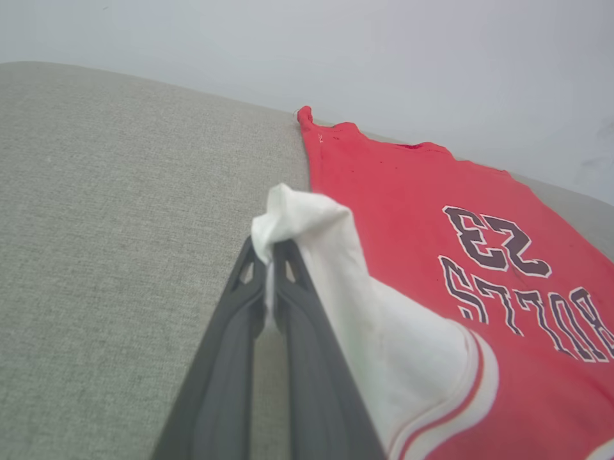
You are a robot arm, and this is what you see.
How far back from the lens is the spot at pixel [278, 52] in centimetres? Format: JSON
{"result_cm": 54.2}
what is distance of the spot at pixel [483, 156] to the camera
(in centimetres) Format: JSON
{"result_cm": 71.3}
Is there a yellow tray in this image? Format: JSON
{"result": false}
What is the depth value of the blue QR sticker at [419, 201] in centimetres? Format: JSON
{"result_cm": null}
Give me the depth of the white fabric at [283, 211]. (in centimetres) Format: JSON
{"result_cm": 8.6}
